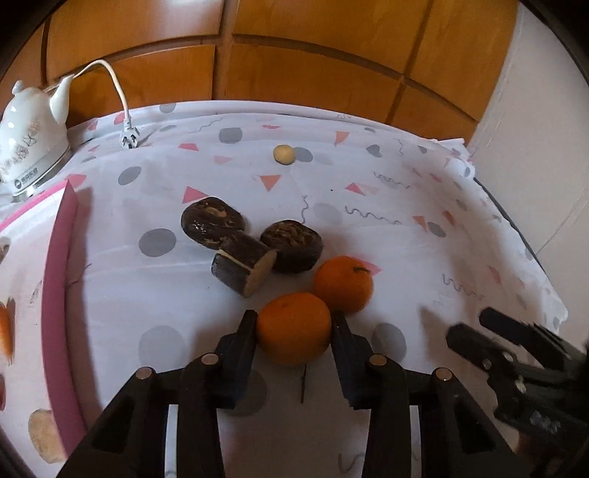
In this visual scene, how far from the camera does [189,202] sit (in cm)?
18.6

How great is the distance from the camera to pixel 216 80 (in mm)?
296

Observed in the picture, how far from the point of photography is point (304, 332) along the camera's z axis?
10.3 centimetres

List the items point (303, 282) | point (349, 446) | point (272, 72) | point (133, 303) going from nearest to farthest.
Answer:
point (349, 446), point (133, 303), point (303, 282), point (272, 72)

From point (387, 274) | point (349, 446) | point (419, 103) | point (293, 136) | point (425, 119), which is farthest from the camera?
point (425, 119)

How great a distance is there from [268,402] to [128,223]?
17.5cm

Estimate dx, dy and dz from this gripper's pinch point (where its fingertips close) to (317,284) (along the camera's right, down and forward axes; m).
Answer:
(0.015, -0.017, 0.009)

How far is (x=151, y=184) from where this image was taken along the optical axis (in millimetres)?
189

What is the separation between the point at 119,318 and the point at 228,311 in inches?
2.95

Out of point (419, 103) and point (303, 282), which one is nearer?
point (303, 282)

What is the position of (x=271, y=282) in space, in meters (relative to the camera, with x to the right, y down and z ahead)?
(-0.014, 0.018, 0.153)

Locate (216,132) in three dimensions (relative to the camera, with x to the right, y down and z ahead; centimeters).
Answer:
(-9.9, -16.1, 25.1)

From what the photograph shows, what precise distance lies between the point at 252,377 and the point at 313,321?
4.8 cm

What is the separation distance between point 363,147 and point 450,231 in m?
0.189

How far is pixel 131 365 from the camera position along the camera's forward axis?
0.095m

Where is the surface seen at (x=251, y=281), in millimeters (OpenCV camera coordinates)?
(-23, 14, 124)

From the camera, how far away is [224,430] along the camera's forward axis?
3.44 inches

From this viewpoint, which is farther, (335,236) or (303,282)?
(335,236)

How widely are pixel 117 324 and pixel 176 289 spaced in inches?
1.92

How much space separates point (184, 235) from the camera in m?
0.161

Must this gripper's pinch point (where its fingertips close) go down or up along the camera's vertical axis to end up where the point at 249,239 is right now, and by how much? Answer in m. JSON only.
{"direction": "up", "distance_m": 0.045}

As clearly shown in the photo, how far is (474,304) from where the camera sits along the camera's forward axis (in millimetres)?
180

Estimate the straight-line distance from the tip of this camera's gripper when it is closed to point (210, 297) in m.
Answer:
0.053

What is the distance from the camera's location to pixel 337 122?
0.394 m

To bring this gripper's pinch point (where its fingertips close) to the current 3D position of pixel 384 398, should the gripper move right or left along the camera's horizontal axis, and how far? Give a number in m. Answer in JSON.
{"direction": "right", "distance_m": 0.029}

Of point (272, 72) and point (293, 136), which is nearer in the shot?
point (293, 136)

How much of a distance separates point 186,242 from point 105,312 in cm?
8.1
